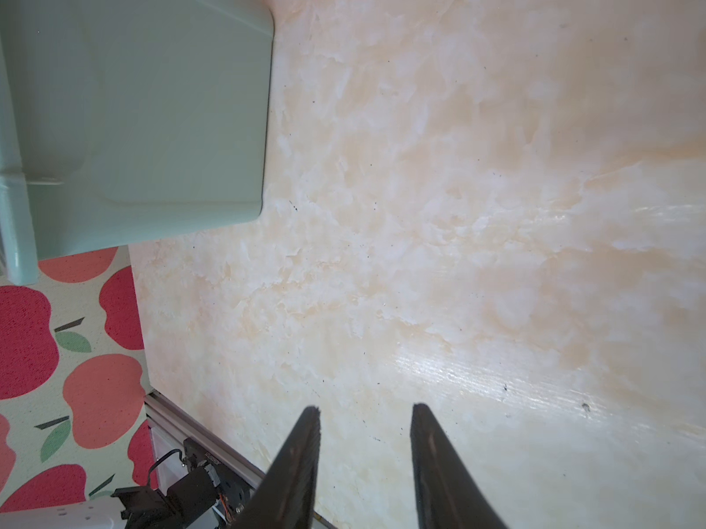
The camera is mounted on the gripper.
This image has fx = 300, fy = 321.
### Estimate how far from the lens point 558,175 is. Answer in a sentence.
Point 558,175 is at a depth of 16.7 cm.

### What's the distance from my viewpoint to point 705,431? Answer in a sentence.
In camera coordinates, point 705,431 has a depth of 14.9 cm.

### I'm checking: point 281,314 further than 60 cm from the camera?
No

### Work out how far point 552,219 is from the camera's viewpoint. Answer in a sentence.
The range from the camera to point 552,219 is 17.3 cm.

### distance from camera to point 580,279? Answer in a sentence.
In this image, the depth of point 580,279 is roughly 17.0 cm.

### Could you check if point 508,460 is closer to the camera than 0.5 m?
Yes

